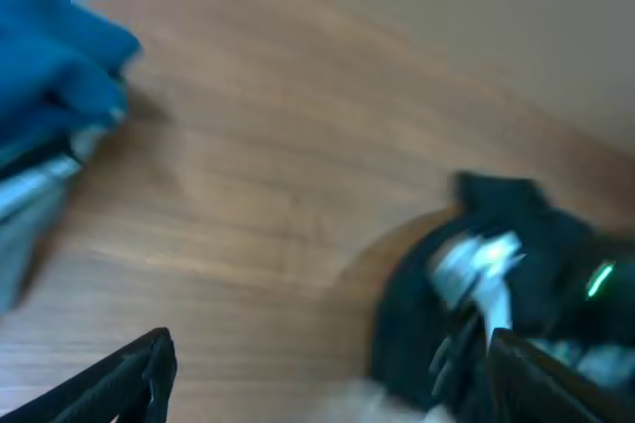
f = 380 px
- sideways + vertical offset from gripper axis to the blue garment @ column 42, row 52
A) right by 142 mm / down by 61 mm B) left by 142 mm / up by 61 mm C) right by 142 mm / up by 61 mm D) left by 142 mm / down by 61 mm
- B)
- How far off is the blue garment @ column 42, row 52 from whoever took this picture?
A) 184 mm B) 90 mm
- A)
